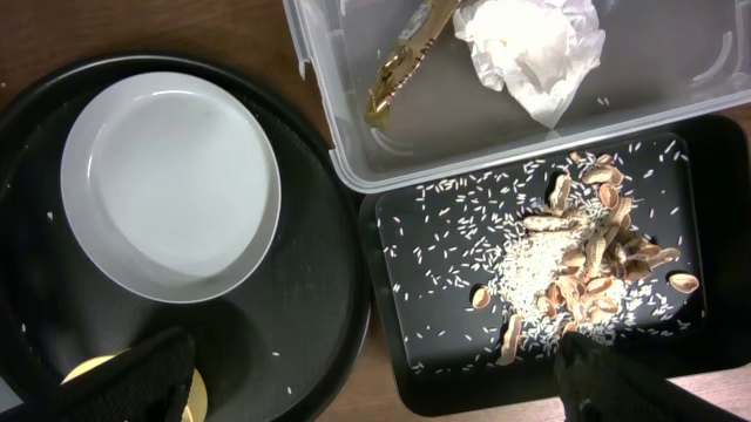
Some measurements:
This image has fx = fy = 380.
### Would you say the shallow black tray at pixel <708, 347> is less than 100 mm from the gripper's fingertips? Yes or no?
No

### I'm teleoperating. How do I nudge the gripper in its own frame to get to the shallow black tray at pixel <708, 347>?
Right 269 mm / down 156 mm / forward 160 mm

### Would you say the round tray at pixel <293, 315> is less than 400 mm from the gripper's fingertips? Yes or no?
Yes

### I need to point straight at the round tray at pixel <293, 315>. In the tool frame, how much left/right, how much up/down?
Left 70 mm / down 152 mm

